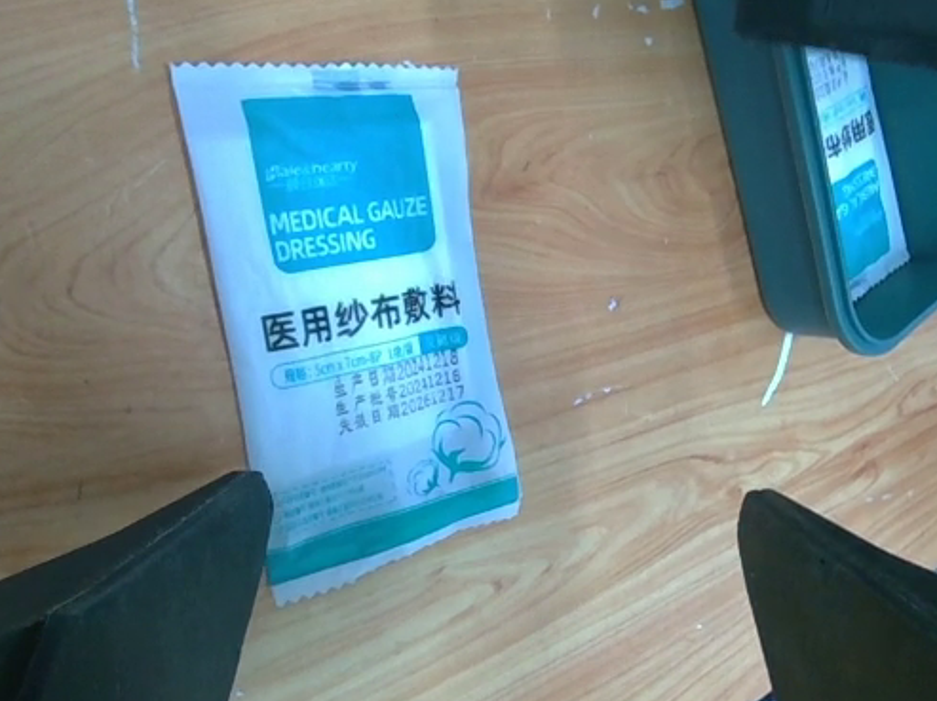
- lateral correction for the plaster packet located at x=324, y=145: left
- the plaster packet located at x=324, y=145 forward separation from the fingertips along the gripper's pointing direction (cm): 6
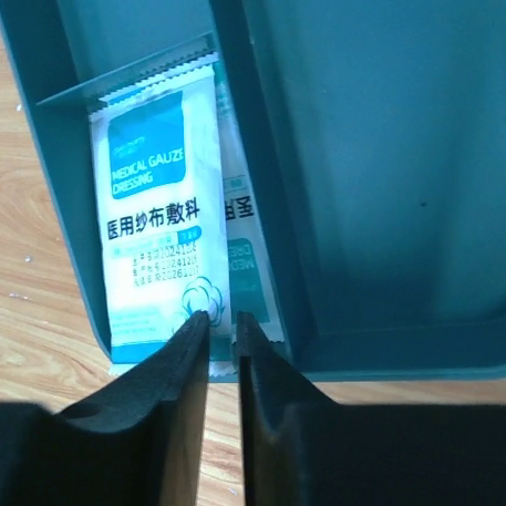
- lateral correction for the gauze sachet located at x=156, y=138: left
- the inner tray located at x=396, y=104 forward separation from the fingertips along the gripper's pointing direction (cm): 5
